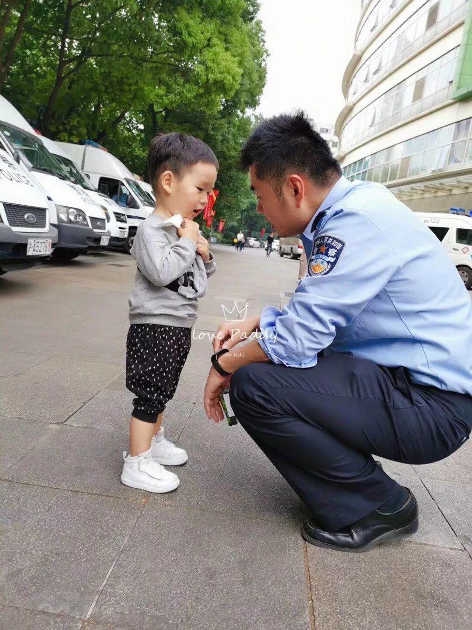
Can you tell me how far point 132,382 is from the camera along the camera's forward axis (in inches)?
79.1

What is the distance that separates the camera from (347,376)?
1.74m

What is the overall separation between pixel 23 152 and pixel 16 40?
5078mm

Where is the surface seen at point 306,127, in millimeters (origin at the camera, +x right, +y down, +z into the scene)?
(262, -702, 1831)

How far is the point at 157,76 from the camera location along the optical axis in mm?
13141

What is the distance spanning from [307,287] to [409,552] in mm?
1059

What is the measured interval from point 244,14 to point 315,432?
68.5 feet

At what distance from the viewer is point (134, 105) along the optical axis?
48.8 feet

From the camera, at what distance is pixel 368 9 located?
38.7m

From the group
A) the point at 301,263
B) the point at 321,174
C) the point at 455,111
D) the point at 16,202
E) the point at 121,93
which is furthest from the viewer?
the point at 455,111

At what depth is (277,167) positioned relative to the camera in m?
1.83

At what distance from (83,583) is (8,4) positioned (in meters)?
11.2

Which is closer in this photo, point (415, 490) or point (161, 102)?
point (415, 490)

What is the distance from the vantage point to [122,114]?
17.7 m

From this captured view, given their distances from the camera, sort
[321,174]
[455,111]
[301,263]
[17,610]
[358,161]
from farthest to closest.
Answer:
1. [358,161]
2. [455,111]
3. [301,263]
4. [321,174]
5. [17,610]

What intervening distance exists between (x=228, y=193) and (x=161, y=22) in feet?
53.1

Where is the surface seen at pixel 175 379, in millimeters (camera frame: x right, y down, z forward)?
(-263, 284, 2143)

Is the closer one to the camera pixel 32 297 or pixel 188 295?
pixel 188 295

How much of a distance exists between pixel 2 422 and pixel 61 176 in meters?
6.92

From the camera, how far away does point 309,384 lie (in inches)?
68.4

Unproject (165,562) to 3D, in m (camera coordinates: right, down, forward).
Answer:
(-0.23, 0.79, 1.57)

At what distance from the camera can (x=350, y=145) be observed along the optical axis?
39.5 m

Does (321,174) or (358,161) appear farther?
(358,161)
